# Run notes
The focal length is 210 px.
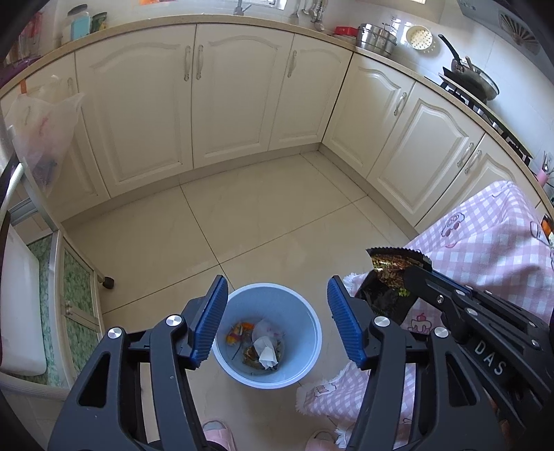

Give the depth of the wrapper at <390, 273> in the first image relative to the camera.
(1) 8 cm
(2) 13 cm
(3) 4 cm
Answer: 2
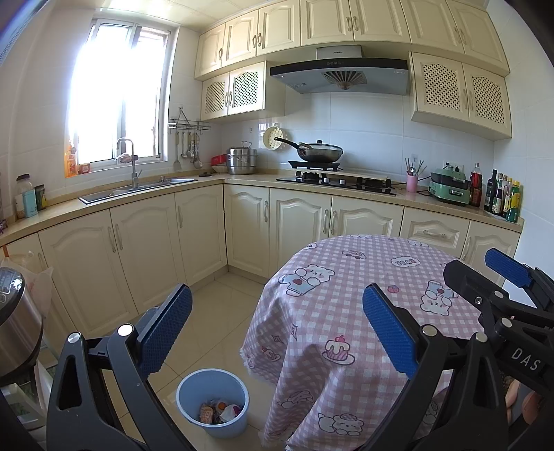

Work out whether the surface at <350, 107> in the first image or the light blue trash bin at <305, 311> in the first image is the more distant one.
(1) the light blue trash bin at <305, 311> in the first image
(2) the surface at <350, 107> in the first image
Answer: 2
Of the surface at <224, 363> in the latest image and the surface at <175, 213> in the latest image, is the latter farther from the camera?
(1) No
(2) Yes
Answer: 2
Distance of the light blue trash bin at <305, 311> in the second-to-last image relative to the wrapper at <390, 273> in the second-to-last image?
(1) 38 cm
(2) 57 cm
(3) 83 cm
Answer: 1
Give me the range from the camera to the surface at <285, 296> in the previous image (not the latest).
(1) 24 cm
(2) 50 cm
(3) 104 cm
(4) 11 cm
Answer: 2
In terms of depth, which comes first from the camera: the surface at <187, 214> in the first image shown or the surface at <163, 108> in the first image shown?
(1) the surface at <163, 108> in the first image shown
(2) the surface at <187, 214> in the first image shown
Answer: 1
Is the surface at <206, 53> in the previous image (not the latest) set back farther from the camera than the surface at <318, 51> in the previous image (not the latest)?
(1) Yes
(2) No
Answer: 2
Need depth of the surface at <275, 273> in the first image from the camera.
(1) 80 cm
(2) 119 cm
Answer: 1
